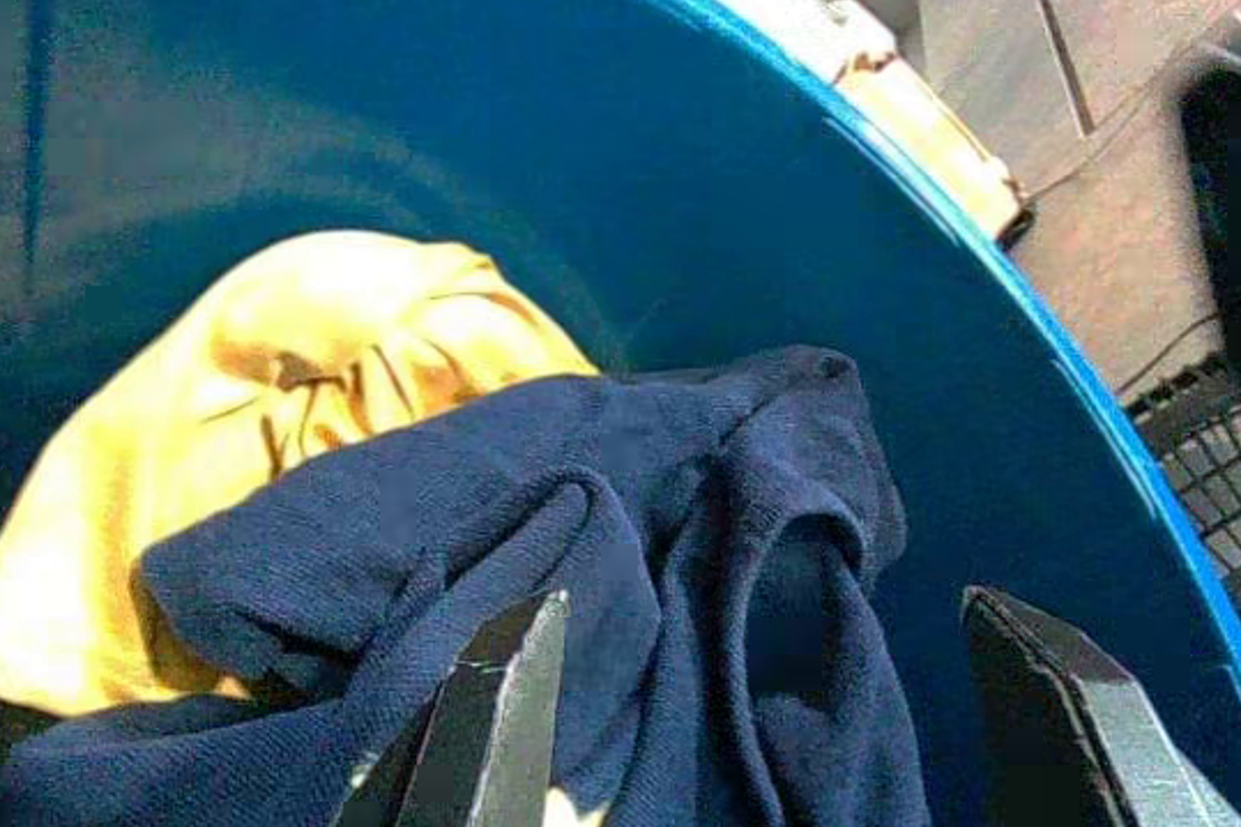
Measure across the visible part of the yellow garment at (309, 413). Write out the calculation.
Physical span ≈ 14.6 cm
Edges: (0, 696), (481, 257)
Span in the image = √((481 − 0)² + (696 − 257)²) = 651 px
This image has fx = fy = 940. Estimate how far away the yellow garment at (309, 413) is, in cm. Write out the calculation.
Distance from the camera = focal length × physical span / span in the image = 940 × 14.6 / 651 = 21.1 cm
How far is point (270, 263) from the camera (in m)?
0.210
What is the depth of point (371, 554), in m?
0.180
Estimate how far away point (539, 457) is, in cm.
20.9
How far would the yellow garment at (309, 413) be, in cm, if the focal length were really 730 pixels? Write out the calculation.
Distance from the camera = focal length × physical span / span in the image = 730 × 14.6 / 651 = 16.4 cm
